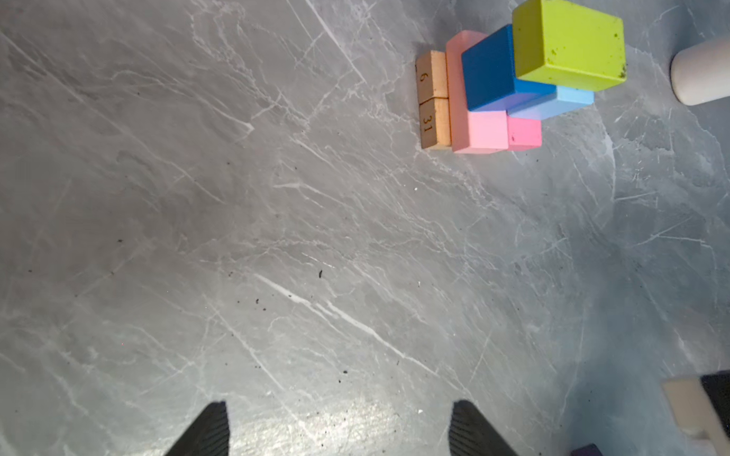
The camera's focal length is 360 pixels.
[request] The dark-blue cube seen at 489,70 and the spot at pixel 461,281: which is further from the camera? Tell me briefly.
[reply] Looks like the spot at pixel 461,281.
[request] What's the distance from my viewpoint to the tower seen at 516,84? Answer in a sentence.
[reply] The depth is 169 millimetres.
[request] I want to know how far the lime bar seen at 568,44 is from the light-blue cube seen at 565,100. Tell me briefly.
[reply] Roughly 31 millimetres.
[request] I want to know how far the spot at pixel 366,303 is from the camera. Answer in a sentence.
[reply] Its depth is about 198 millimetres.
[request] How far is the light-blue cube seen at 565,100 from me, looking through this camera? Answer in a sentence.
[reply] It's roughly 186 millimetres from the lens.
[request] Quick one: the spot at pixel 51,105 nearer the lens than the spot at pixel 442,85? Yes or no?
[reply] Yes.
